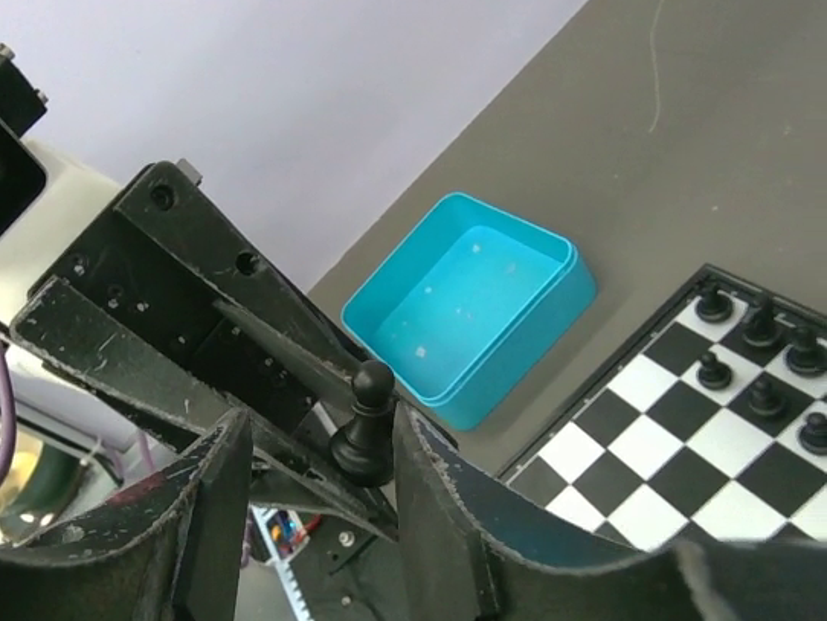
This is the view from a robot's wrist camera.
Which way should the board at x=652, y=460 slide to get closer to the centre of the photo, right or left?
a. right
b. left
b
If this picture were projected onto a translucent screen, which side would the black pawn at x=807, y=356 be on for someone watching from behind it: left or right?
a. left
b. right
a
